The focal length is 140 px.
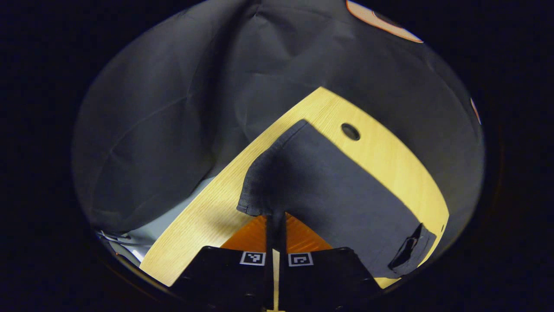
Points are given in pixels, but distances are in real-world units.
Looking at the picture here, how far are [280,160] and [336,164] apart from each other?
0.272 ft

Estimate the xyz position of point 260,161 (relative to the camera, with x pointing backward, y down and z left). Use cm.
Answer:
(-17.9, 0.4, 2.1)

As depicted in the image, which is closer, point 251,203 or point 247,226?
point 247,226

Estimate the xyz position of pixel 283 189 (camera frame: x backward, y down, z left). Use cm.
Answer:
(-16.6, 4.3, -0.9)

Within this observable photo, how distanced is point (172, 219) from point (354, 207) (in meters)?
1.259

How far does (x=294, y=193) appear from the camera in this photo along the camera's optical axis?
0.538 feet

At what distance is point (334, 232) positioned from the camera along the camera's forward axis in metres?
0.139

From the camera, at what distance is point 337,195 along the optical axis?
168 mm

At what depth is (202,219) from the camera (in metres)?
0.134

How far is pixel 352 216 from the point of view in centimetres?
15.1

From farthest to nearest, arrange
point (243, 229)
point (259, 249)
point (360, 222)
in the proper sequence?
point (360, 222)
point (243, 229)
point (259, 249)

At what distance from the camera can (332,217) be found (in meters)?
0.151

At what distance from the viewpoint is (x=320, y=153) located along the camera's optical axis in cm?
19.9

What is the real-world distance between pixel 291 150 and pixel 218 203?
0.417 ft

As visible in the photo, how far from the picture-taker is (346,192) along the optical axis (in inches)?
6.70

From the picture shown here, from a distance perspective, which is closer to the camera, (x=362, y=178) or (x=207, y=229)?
(x=207, y=229)

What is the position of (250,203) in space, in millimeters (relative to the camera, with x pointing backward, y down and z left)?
(-149, 58, 29)

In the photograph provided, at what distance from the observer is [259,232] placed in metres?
0.094

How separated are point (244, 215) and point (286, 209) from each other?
0.049 metres

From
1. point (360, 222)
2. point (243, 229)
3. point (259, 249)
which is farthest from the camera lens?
point (360, 222)

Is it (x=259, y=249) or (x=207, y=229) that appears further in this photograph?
(x=207, y=229)

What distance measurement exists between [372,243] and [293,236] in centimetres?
14.9

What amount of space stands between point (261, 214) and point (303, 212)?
0.165ft
